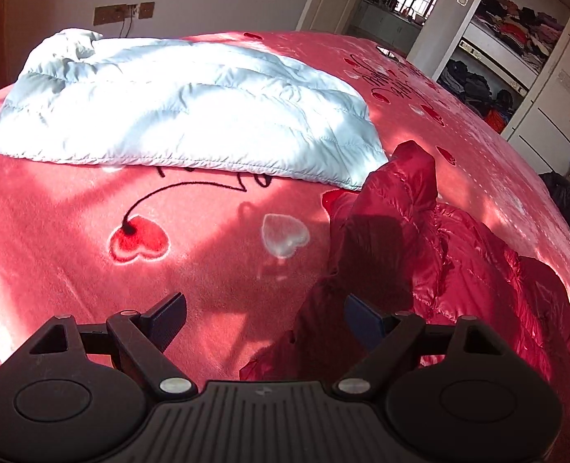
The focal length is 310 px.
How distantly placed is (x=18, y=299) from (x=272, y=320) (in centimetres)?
17.1

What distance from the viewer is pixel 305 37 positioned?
2.383 ft

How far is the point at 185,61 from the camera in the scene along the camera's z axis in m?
0.262

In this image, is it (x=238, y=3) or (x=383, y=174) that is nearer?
(x=383, y=174)

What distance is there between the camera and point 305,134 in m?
0.284

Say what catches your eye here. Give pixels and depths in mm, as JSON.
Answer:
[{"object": "pale blue puffer jacket", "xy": [186, 116], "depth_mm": 229}, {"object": "pink heart-print blanket", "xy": [58, 226], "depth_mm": 174}]

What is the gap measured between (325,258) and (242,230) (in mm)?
72

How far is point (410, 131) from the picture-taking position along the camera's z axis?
1.720ft

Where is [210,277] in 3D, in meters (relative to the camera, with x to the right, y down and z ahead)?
(-0.050, 0.031, 0.200)

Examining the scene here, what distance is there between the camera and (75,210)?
0.188m

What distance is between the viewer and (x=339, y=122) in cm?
31.0

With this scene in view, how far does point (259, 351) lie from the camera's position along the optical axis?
179 millimetres

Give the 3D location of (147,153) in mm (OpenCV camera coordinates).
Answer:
(-110, -62, 221)

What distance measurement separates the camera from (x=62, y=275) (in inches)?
6.13

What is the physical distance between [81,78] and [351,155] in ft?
0.944

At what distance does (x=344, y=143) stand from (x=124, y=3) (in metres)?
1.274

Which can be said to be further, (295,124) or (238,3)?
(238,3)

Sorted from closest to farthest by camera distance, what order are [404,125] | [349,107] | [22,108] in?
[22,108] → [349,107] → [404,125]
